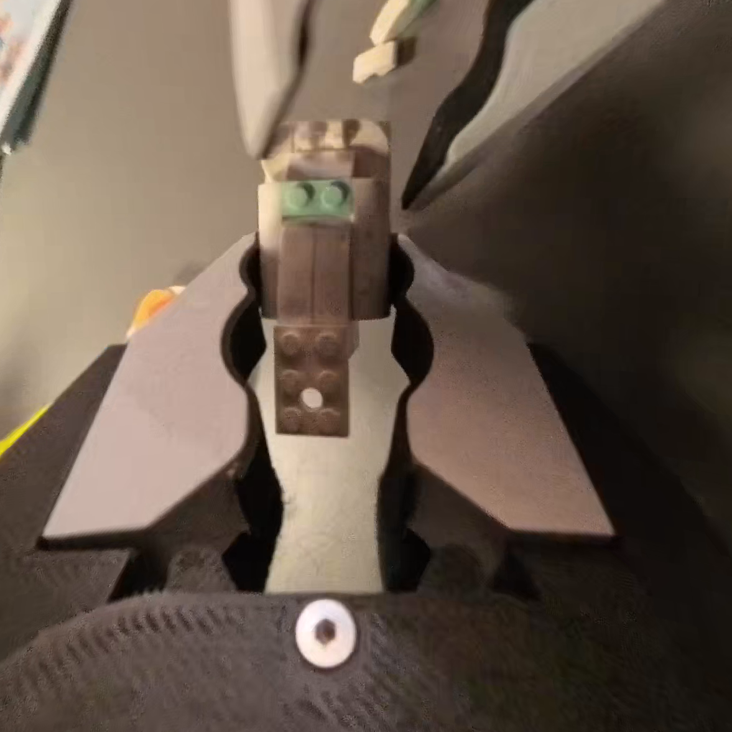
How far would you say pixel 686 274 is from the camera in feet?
0.367

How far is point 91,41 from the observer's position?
0.903ft

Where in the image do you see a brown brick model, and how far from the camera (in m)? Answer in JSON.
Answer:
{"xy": [326, 251], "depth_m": 0.106}

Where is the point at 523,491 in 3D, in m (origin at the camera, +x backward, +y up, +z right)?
(-0.073, -0.016, 0.021)

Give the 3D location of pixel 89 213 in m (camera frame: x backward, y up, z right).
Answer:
(-0.260, 0.087, -0.157)

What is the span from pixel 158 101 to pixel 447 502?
0.248 m

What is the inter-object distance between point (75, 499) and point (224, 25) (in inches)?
8.72

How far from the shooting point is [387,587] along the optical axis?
0.495 feet

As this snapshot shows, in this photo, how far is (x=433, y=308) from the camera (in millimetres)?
104

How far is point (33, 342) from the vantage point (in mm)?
289

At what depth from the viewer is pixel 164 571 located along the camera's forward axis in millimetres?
68

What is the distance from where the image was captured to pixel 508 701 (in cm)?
5.2

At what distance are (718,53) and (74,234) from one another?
0.295 metres

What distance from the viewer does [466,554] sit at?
0.066 m
